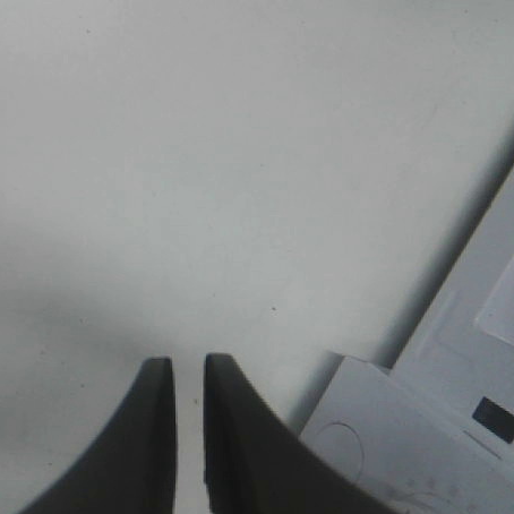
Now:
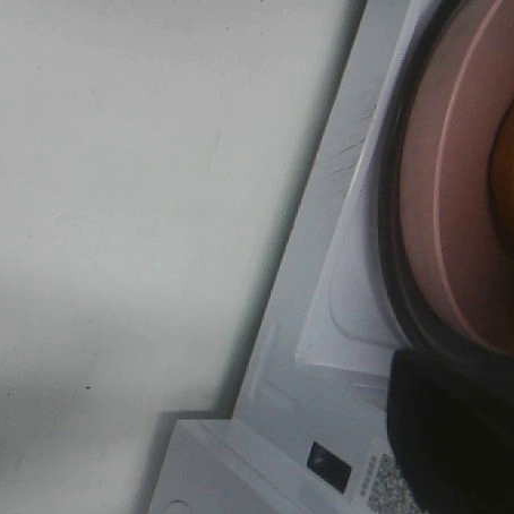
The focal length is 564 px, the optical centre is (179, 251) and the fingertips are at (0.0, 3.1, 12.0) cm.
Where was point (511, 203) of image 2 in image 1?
out of view
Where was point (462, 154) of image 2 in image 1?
out of view
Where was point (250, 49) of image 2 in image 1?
[481, 35]
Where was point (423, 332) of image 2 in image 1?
out of view
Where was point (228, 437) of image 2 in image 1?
[394, 380]
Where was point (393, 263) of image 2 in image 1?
out of view
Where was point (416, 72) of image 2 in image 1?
out of view
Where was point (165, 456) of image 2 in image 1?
[328, 386]
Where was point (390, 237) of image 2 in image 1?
out of view
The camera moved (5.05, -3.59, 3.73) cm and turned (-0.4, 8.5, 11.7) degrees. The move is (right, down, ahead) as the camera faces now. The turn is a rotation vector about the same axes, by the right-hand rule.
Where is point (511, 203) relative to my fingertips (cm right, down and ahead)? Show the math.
In image 1: out of view, so can't triangulate
Depth by eye: about 30.1 cm
Right of the camera: about 17.4 cm
Down from the camera: about -2.5 cm
Offset = (right, down, depth) - fingertips = (17.4, -2.5, 30.1) - (0.0, 3.1, 12.0) = (17.4, -5.6, 18.1) cm
Between the fingers? no
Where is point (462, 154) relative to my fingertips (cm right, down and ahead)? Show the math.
In image 1: out of view, so can't triangulate
Depth by eye: about 29.1 cm
Right of the camera: about 14.4 cm
Down from the camera: about -4.9 cm
Offset = (right, down, depth) - fingertips = (14.4, -4.9, 29.1) - (0.0, 3.1, 12.0) = (14.4, -8.0, 17.1) cm
Between the fingers? no
